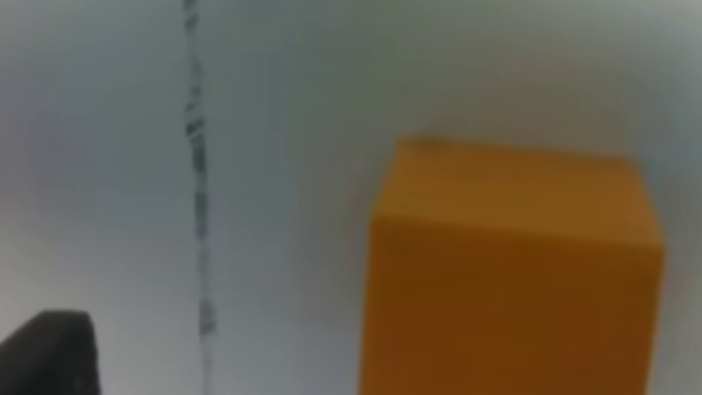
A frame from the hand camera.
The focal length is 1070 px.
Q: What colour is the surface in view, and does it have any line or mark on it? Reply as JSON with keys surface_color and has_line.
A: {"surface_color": "light grey", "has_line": true}
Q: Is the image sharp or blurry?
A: It's blurry, with soft edges throughout.
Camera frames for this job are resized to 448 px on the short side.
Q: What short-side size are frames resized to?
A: 448 px
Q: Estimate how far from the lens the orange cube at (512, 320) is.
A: About 0.144 metres
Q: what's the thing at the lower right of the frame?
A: an orange block
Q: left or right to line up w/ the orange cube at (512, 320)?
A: Right
